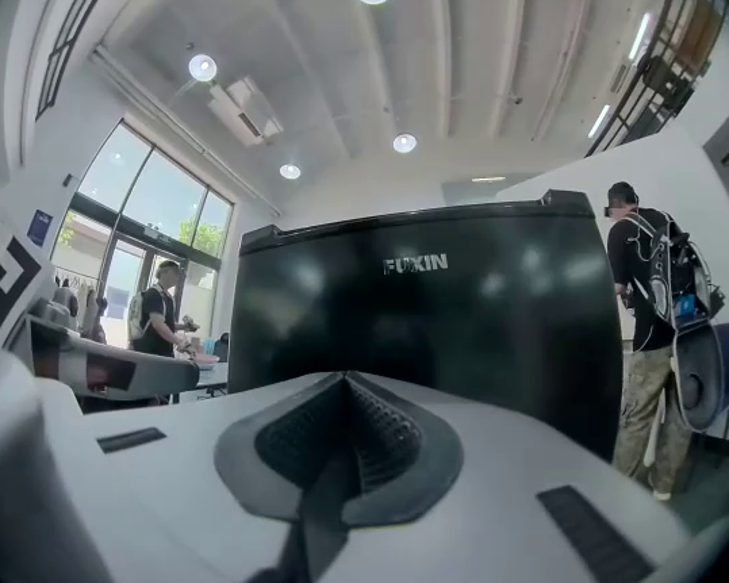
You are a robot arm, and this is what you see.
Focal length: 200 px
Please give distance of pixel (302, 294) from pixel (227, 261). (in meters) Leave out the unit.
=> 5.209
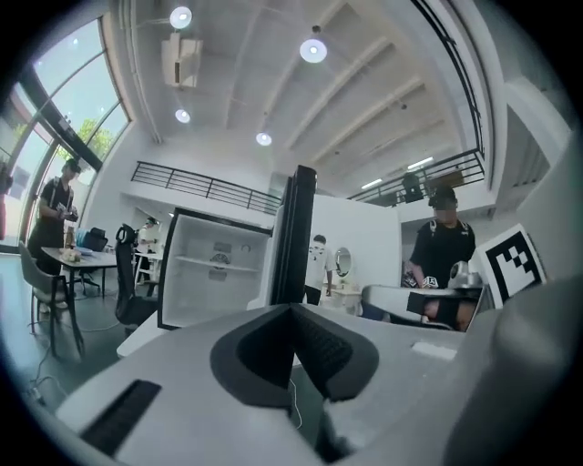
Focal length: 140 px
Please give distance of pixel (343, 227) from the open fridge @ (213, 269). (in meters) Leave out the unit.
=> 2.446
